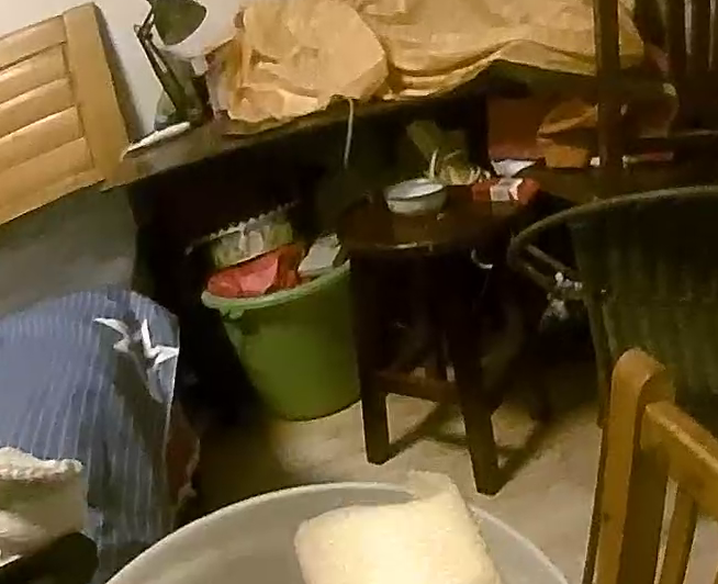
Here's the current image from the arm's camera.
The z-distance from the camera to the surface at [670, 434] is 35 centimeters.
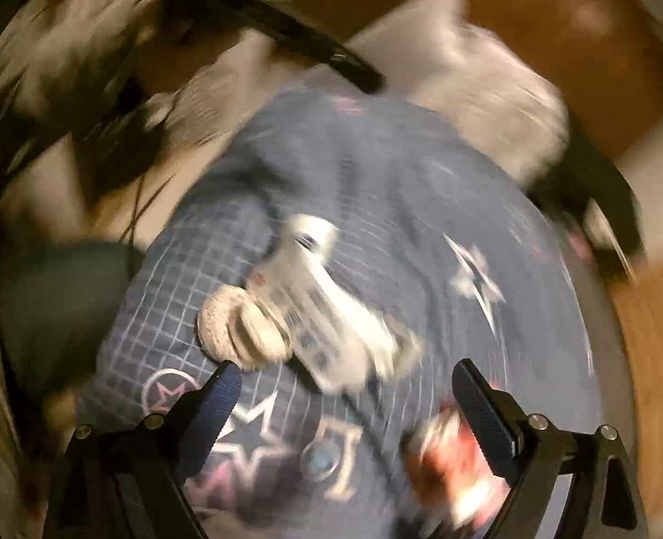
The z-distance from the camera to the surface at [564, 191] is 113 centimeters.
